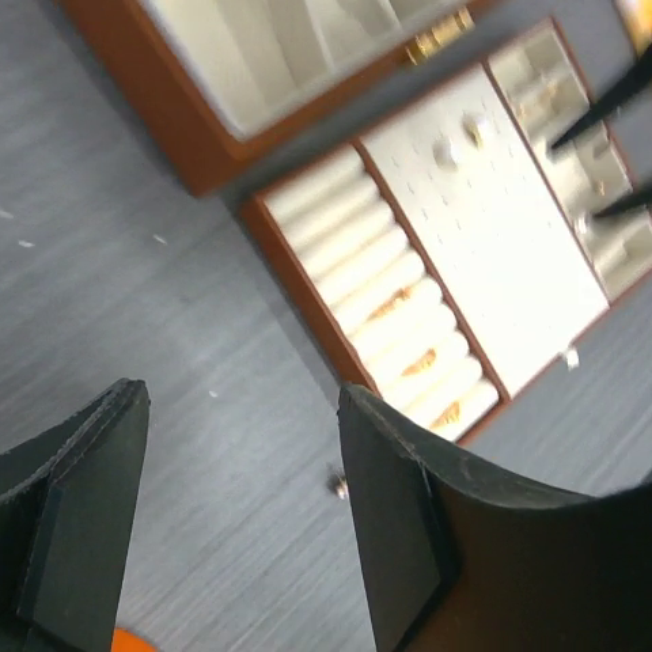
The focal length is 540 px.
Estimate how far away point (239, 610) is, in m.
0.242
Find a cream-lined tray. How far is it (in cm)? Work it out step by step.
Position in the image: (438, 254)
Endpoints: (395, 116), (545, 367)
Span in pixels = sqrt((545 - 395)^2 + (367 - 116)^2) = 292 px
Physical span: about 14.9 cm
Depth = focal length * physical span / span in pixels = 540 * 14.9 / 292 = 27.6 cm
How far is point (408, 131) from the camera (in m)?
0.257
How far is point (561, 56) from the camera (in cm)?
29.4
